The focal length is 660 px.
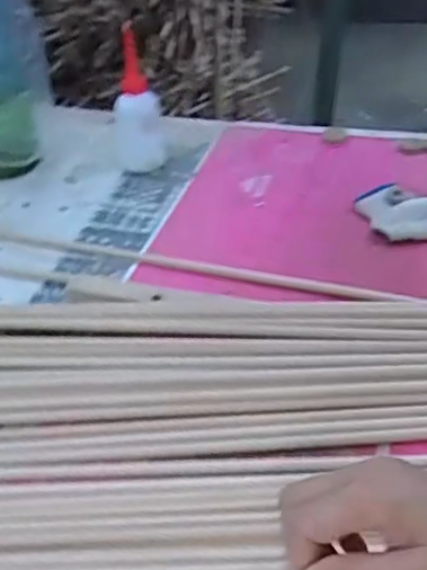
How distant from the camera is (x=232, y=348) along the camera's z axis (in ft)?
1.945

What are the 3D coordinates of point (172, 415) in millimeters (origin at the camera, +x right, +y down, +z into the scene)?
(-34, 111, 544)

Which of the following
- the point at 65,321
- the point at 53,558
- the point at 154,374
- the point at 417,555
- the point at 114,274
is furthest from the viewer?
the point at 114,274

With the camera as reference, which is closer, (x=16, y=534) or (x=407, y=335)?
(x=16, y=534)

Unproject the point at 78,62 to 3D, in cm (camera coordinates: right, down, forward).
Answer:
(-29.5, -47.5, 148.3)

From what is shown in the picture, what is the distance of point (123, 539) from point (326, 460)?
0.170 meters

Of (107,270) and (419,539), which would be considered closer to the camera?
(419,539)

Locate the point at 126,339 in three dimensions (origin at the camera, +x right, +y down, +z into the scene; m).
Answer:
(-0.082, 0.052, 0.611)

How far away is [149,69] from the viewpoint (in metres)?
1.446

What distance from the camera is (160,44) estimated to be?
1.403m

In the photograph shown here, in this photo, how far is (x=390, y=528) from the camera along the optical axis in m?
0.320

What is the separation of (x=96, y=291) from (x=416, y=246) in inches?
13.90

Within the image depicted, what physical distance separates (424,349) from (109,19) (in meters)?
1.080

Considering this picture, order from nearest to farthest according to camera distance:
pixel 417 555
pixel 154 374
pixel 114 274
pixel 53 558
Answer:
1. pixel 417 555
2. pixel 53 558
3. pixel 154 374
4. pixel 114 274

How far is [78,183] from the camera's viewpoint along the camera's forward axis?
0.899m

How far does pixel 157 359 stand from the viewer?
1.927 ft

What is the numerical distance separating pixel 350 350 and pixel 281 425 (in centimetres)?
10.2

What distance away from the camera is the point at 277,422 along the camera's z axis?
1.759ft

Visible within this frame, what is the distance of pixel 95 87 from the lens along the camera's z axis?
1514 mm

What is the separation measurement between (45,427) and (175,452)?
4.50 inches

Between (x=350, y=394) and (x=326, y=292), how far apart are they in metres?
0.154

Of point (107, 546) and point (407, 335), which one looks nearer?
point (107, 546)

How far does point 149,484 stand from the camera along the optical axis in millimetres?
488
